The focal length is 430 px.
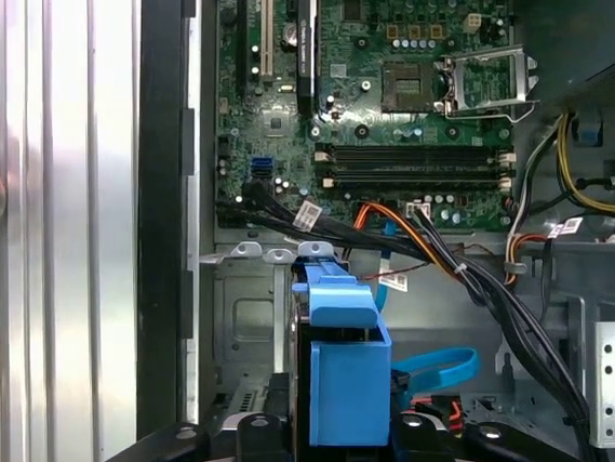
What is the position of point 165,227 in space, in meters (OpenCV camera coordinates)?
(-0.064, -0.002, 0.194)

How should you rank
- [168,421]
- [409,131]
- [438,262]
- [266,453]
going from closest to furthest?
[266,453], [168,421], [438,262], [409,131]

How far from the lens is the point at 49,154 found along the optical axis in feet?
1.213

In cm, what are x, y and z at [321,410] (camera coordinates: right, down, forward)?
(0.4, 4.6, 11.0)

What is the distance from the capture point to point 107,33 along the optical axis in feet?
1.226

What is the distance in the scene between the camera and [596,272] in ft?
0.838

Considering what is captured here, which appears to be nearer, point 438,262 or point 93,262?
point 438,262

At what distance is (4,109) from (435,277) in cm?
40.5

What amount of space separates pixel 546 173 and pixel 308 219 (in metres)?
0.221

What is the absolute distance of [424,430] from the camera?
0.110 metres

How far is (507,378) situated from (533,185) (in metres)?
0.165

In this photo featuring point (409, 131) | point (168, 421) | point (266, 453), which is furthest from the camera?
point (409, 131)

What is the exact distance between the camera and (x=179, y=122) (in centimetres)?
19.7

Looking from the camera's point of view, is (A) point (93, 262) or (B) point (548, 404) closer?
(B) point (548, 404)

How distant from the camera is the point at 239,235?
0.358 metres

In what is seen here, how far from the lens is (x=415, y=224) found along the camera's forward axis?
31.8 centimetres

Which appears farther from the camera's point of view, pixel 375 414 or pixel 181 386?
pixel 181 386

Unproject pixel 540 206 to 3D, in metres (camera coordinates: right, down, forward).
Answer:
(0.197, -0.021, 0.363)

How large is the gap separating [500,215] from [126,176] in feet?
1.049

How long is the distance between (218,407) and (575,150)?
36.3cm

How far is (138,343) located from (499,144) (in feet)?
1.015

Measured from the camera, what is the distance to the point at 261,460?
3.63 inches

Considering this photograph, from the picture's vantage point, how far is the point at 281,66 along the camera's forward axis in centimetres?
35.3
